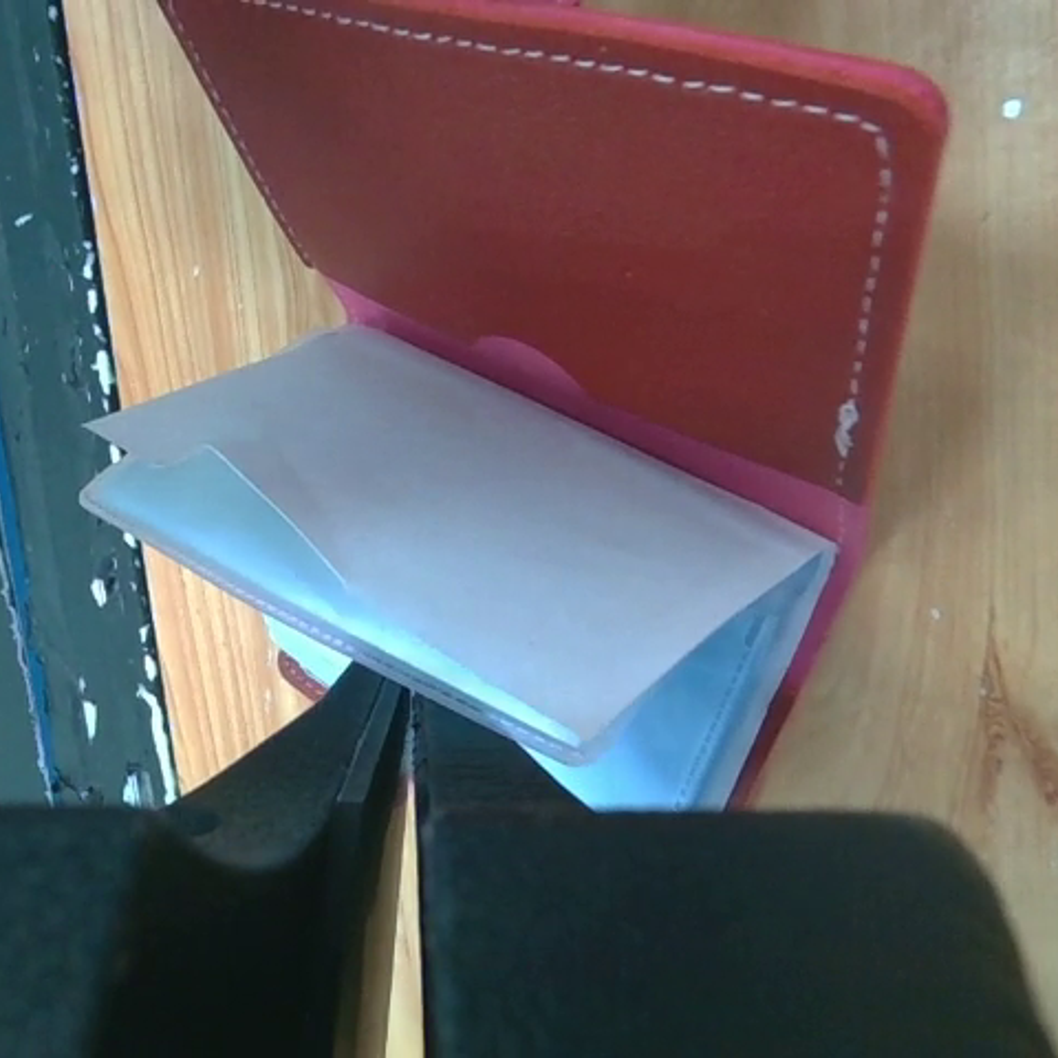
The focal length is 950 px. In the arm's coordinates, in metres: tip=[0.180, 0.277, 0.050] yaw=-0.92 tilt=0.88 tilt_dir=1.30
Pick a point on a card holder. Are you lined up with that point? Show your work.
Card holder: pixel (433, 523)
Where the gripper would land if lowered straight down: (527, 598)
Error right in the picture: about 0.013 m, ignoring height (the point only appears left of the landing spot because of the viewpoint)
Error up in the picture: about 0.023 m
Picture right, in the arm's axes = (cos(yaw), sin(yaw)) = (cos(-0.92), sin(-0.92)) = (0.606, -0.796)
Picture up, in the arm's axes = (-sin(yaw), cos(yaw)) = (0.796, 0.606)
Move = error right * picture right + error up * picture up = 0.013 * (0.606, -0.796) + 0.023 * (0.796, 0.606) = (0.026, 0.004) m
New position = tip + move = (0.180, 0.277) + (0.026, 0.004) = (0.206, 0.281) m
Distance to move = sqrt(0.026^2 + 0.004^2) = 0.026 m
Lined up (within 0.02 m)? 0.026 >= 0.02, so no
